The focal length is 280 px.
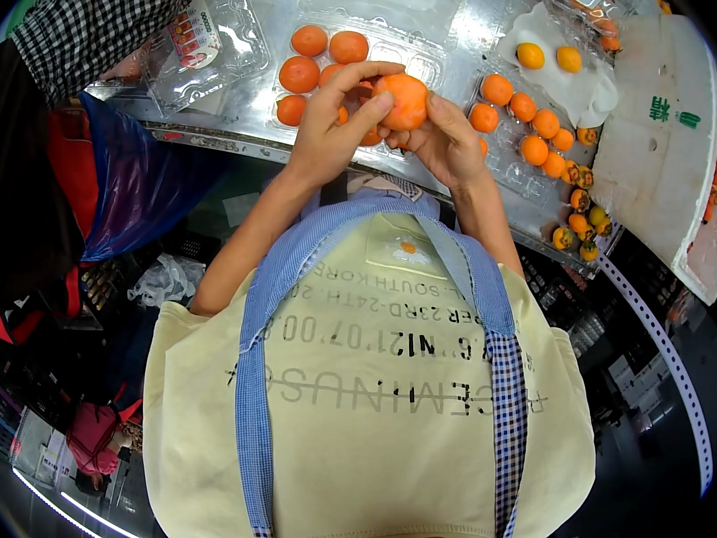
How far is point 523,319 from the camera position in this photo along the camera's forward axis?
202 millimetres

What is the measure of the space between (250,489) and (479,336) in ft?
0.540

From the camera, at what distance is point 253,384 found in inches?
5.50

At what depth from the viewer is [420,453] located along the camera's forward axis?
0.116m

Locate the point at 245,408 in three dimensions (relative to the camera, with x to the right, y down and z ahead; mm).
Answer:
(-62, 78, 131)

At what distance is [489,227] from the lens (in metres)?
0.282

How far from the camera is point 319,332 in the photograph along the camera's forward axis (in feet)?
0.497

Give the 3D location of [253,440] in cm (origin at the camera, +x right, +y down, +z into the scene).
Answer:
(-5.5, 9.3, 12.0)

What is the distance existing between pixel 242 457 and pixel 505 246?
0.320 meters

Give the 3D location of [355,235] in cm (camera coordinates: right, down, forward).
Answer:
(-0.2, -2.6, 21.4)

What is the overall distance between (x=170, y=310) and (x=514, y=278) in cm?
34.4

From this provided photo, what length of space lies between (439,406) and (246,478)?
0.365 ft

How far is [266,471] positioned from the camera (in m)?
0.111

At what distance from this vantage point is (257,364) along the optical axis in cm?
14.8

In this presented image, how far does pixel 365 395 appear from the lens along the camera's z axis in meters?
0.137

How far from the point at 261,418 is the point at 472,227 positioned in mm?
278

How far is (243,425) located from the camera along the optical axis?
12.4cm
